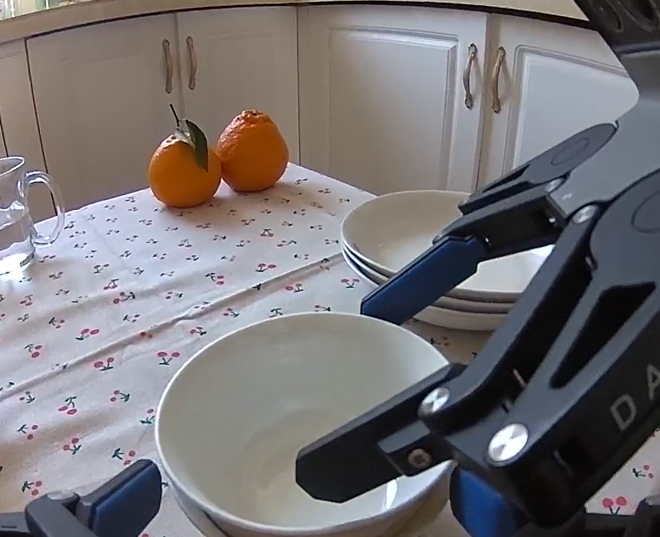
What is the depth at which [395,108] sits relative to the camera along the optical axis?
1.181m

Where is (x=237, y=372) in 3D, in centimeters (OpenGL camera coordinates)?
(-3.6, -4.0, -18.7)

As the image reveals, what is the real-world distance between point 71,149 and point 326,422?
1.121 meters

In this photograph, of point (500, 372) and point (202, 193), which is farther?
point (202, 193)

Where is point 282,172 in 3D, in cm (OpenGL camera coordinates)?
(-5.3, 11.1, -56.6)

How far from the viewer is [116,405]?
0.256 metres

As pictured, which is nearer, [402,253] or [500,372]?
[500,372]

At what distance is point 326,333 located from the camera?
7.78 inches

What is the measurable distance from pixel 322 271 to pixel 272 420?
0.710 ft

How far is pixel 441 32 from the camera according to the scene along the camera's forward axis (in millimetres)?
989

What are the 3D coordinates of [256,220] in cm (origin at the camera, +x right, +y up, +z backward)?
(-7.1, 4.7, -48.6)

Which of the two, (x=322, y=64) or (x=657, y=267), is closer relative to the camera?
(x=657, y=267)

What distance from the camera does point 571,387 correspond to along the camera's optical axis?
7.2 centimetres

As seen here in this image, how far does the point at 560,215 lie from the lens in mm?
138

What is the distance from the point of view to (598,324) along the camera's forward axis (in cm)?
8.3

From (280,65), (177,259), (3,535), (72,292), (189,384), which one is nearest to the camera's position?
(3,535)

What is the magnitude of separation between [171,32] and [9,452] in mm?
1154

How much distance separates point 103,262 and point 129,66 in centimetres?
87.8

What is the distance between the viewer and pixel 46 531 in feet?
0.235

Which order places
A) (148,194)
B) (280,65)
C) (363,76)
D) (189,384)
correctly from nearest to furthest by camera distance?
(189,384)
(148,194)
(363,76)
(280,65)

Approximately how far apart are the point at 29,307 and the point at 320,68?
1168 mm

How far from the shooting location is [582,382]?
0.231 ft

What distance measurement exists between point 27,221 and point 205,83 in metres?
0.945
